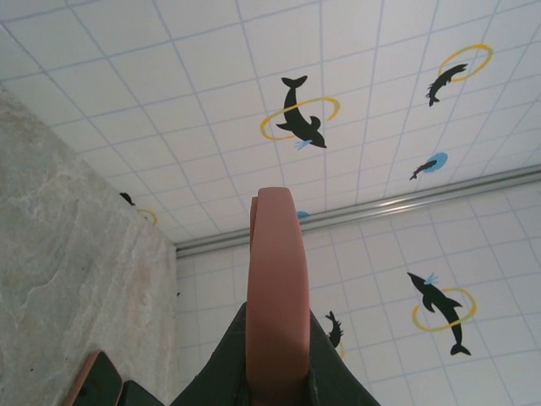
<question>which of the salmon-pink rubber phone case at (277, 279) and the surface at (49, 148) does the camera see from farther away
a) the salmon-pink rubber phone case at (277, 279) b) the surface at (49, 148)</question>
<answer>b) the surface at (49, 148)</answer>
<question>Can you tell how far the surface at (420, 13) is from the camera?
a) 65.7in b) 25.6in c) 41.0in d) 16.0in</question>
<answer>d) 16.0in</answer>
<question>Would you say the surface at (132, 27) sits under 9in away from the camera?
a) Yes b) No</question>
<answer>b) No</answer>
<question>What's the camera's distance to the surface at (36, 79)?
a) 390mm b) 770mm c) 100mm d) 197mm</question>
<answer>a) 390mm</answer>
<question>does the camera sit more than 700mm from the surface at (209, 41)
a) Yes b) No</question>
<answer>b) No</answer>
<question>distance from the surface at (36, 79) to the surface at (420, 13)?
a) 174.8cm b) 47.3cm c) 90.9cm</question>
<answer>b) 47.3cm</answer>
